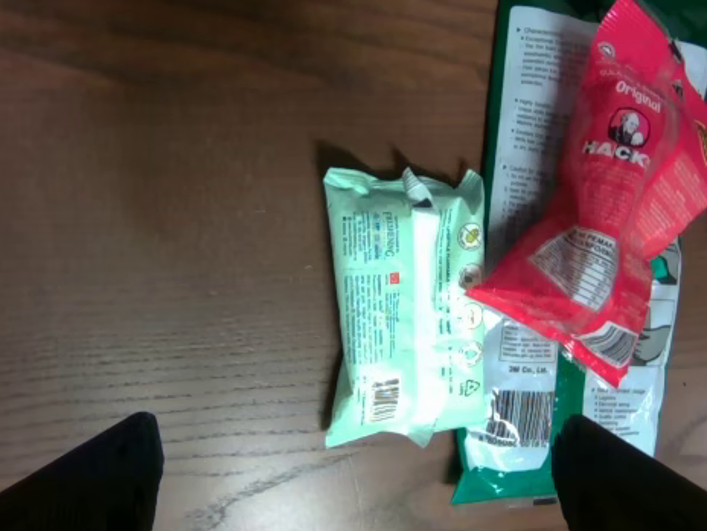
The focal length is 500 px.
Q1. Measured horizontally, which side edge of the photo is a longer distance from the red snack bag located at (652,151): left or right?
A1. Left

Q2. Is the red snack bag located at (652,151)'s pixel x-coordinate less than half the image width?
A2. No

